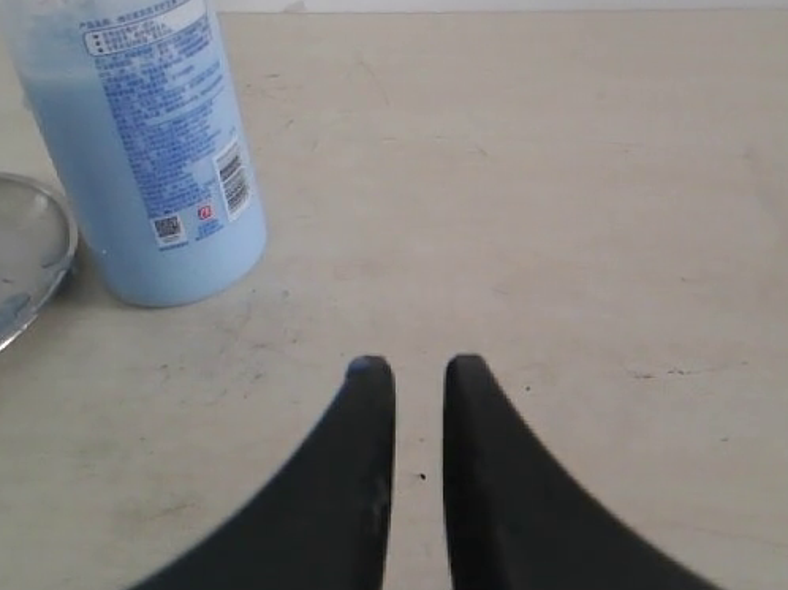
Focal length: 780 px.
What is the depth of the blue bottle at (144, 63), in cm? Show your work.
Physical size ≈ 8.5 cm
Edge pixels: (27, 103), (222, 38)
Size in the image = sqrt((222 - 27)^2 + (103 - 38)^2) = 206 px
Depth = focal length * physical size / size in the image = 780 * 8.5 / 206 = 32.2 cm
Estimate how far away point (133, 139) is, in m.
0.333
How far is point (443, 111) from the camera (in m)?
0.534
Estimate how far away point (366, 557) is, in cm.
7.4
